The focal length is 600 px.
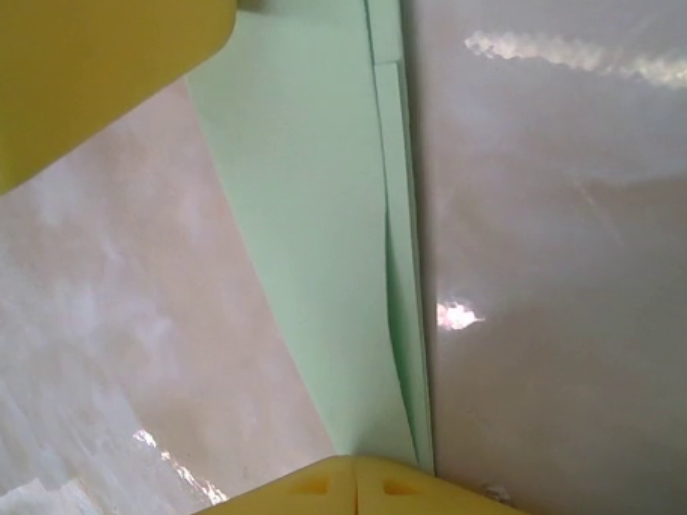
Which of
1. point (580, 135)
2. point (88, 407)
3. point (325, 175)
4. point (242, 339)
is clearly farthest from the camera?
point (88, 407)

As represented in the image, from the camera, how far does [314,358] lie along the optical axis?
0.09m

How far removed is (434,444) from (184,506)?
76 mm

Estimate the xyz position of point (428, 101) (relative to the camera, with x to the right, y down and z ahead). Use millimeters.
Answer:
(10, -19, 71)

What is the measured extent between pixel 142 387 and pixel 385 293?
7.7 centimetres

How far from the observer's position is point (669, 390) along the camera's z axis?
0.196 ft

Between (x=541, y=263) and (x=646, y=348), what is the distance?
0.046 ft

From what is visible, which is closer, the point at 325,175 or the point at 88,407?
the point at 325,175

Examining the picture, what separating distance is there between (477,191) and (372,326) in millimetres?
25

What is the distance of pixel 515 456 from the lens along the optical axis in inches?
2.89

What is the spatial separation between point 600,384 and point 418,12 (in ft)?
0.15

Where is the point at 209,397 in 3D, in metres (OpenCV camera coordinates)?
(-0.026, 0.027, 0.116)

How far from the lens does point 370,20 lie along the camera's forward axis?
7.2 cm

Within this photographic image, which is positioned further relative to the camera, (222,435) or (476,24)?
(222,435)

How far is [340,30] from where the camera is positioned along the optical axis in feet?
0.24

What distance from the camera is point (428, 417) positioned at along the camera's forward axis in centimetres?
8.1

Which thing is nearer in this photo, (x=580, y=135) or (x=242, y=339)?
(x=580, y=135)

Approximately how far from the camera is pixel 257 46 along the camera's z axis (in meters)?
0.08

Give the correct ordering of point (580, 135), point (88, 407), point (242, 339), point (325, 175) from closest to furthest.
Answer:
point (580, 135), point (325, 175), point (242, 339), point (88, 407)

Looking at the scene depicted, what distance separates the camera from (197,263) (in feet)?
0.36

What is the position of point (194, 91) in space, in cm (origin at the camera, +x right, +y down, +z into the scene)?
(-2.4, -2.7, 9.6)

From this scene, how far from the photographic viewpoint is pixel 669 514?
0.06m

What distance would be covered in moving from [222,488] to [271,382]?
33 mm
